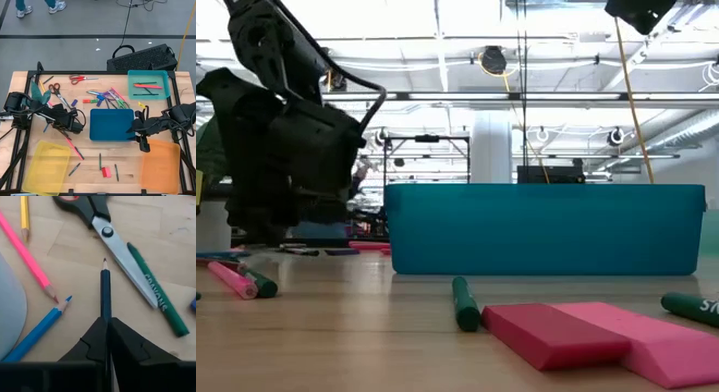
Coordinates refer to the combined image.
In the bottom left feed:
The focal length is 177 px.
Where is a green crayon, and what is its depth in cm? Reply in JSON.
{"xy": [159, 296], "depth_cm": 13.1}
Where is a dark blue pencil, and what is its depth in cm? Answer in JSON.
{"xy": [105, 289], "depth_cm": 13.2}
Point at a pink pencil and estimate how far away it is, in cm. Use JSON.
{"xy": [19, 245], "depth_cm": 16.0}
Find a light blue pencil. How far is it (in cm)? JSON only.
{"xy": [38, 329], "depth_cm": 12.2}
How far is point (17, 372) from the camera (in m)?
0.035
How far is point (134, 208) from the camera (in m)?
0.180
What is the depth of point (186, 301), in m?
0.132
